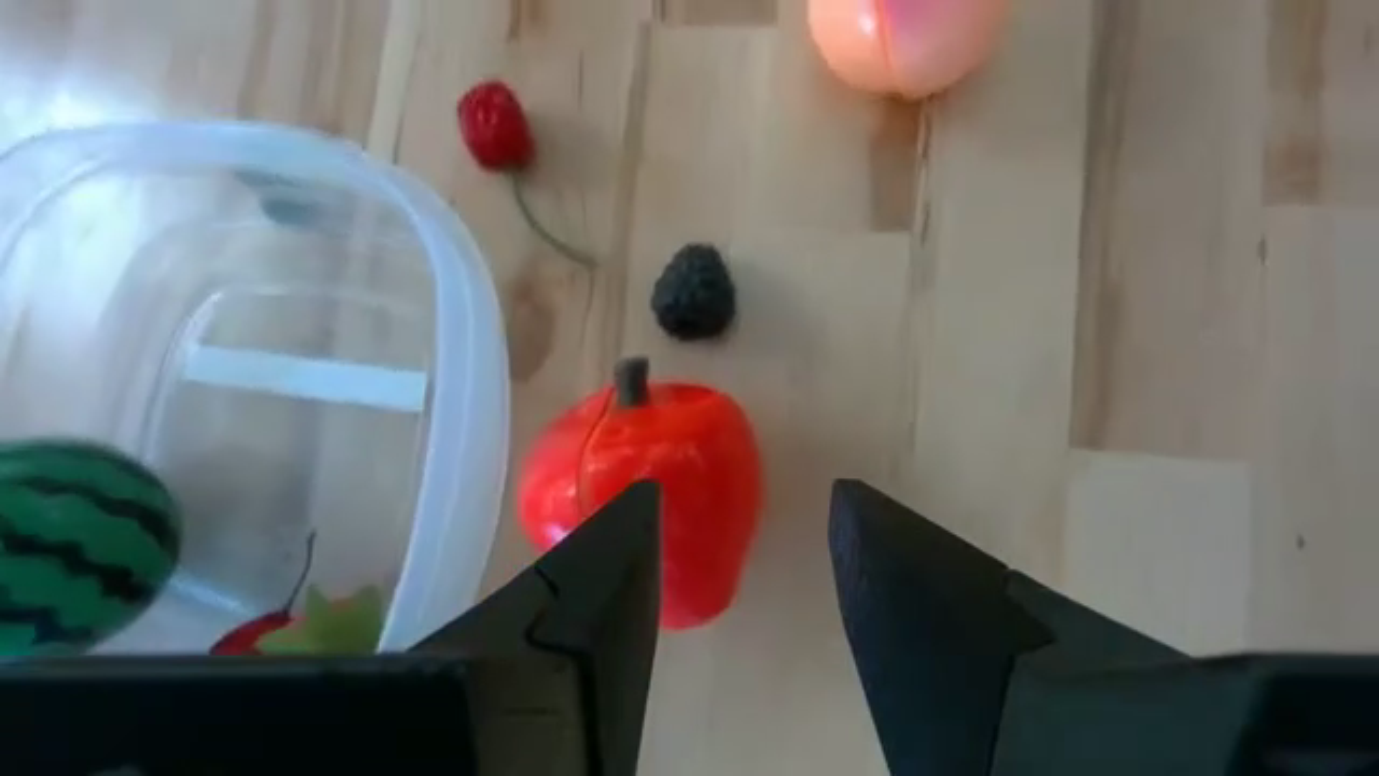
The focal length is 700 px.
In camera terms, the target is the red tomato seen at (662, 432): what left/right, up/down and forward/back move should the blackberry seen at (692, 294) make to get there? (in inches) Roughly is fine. left 0 inches; down 1 inch; back 2 inches
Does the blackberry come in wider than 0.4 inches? yes
